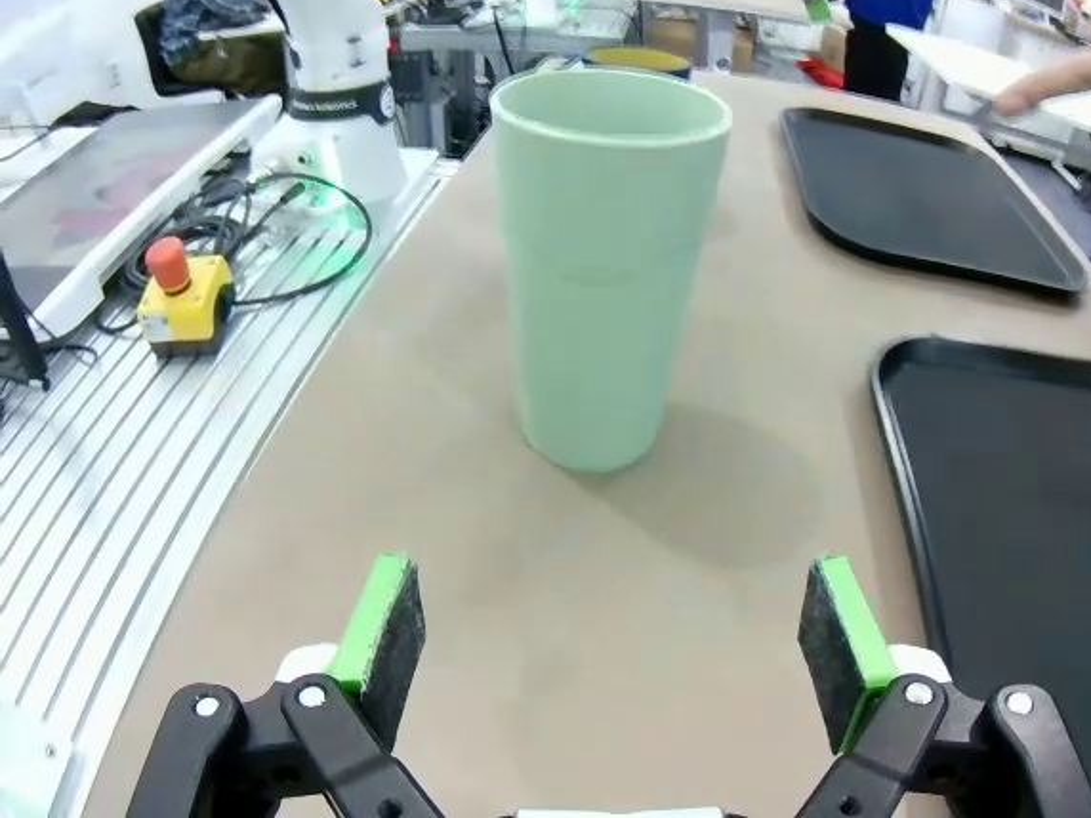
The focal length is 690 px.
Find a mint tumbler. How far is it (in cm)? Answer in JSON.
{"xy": [607, 267], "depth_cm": 23.8}
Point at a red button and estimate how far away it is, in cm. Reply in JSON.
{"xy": [182, 307], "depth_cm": 52.7}
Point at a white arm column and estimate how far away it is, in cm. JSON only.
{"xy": [321, 0], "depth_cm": 60.0}
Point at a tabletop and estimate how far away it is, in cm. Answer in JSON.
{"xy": [479, 553], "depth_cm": 27.9}
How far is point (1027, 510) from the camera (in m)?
0.304
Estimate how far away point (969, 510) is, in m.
0.304
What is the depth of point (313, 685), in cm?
8.6
